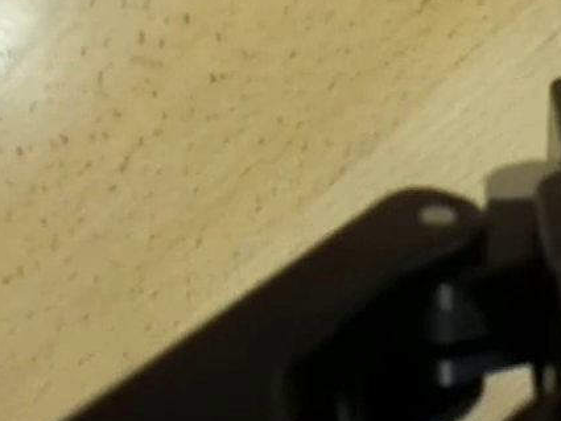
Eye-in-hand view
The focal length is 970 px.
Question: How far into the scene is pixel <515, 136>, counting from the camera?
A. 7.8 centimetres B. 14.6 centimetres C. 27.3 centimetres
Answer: C

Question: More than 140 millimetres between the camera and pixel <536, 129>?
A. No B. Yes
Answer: B

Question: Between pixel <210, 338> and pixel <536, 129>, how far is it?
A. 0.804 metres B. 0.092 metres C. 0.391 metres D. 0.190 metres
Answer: D

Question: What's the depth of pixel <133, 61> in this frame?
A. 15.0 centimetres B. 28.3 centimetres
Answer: B

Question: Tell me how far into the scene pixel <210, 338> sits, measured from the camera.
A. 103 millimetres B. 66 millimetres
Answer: A

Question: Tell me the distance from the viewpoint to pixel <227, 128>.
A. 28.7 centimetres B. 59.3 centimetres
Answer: A

